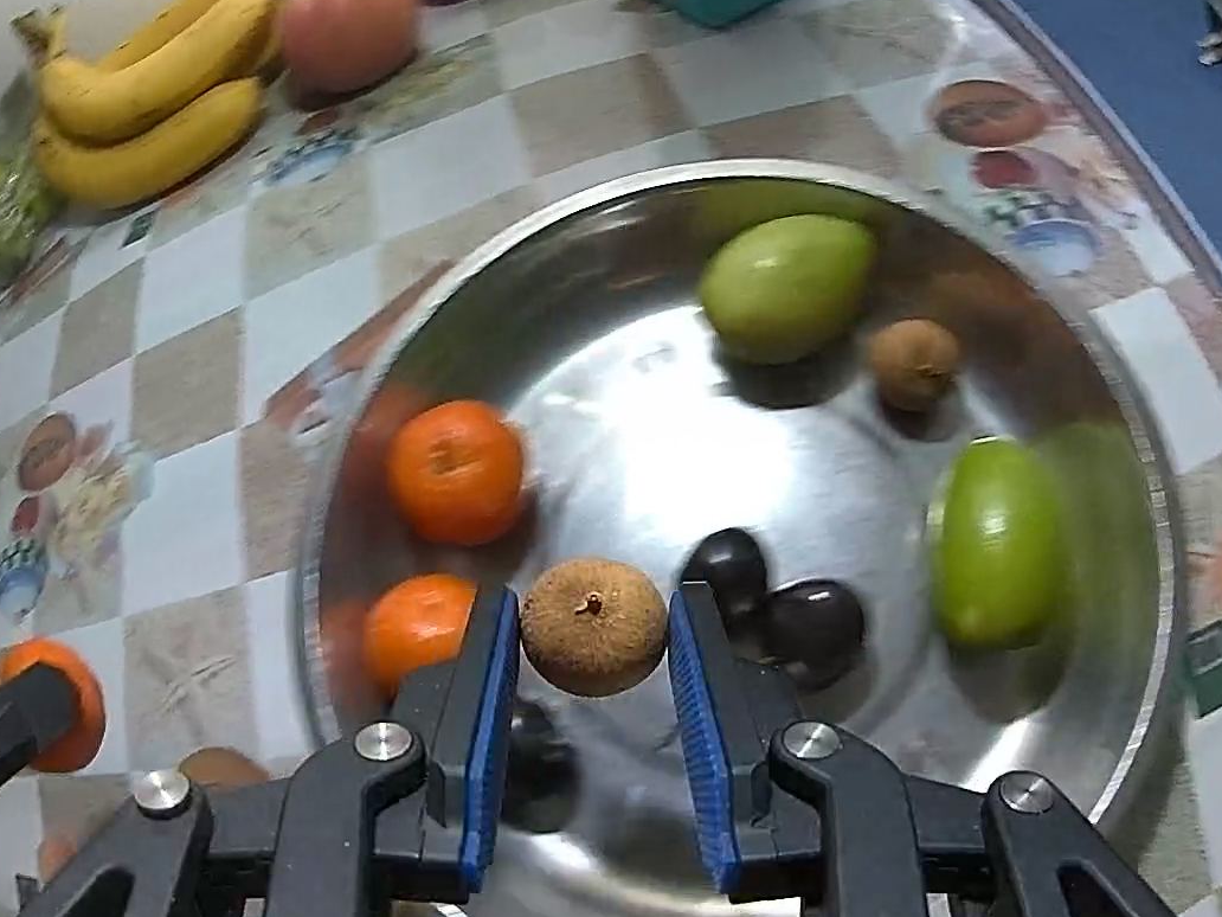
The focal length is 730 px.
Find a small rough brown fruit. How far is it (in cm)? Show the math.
Position in the image: (593, 624)
Endpoints: (593, 557), (593, 698)
Size in the image = 698 - 557 = 141 px
Actual size: about 2.4 cm
Distance = focal length * actual size / size in the image = 730 * 2.4 / 141 = 12.4 cm
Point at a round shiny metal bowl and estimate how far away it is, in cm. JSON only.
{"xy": [1140, 421], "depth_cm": 14.7}
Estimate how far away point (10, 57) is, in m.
0.355
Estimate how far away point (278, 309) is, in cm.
27.8
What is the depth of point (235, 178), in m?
0.325
